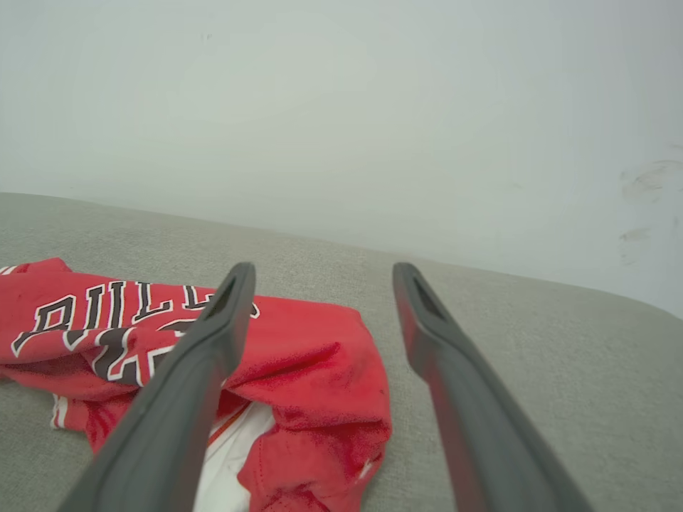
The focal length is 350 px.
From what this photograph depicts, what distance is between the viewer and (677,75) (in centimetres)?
48.8

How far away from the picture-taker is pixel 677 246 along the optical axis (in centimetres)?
58.7

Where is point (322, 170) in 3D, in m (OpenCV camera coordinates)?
(-0.035, -0.157, 0.628)

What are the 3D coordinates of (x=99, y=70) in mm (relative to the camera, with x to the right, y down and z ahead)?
(-460, -356, 615)

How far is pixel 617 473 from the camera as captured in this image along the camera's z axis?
0.722 ft

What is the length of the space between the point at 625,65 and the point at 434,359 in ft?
2.091

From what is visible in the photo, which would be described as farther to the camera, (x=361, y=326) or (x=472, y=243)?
(x=472, y=243)

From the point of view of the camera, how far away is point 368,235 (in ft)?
2.191

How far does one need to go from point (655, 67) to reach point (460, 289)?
44.5 cm

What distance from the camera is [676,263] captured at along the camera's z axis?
1.964ft

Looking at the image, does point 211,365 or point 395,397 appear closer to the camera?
point 211,365

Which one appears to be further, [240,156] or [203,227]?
[240,156]

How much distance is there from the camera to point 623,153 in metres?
0.542

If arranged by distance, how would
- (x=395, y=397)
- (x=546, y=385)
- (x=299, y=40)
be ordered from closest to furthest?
(x=395, y=397)
(x=546, y=385)
(x=299, y=40)

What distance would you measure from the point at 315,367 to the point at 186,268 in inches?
9.20

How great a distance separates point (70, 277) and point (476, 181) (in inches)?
22.61

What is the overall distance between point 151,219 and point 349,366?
1.347 feet

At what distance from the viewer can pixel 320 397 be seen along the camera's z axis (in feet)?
0.577

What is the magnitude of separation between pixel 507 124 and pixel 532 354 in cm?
39.0

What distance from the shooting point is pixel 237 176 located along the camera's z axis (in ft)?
2.168

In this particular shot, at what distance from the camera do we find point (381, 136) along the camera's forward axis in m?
0.587

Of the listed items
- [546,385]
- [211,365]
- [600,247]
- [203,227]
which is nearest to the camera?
[211,365]

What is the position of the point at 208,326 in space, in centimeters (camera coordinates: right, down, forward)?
(-3.2, 1.7, 8.1)
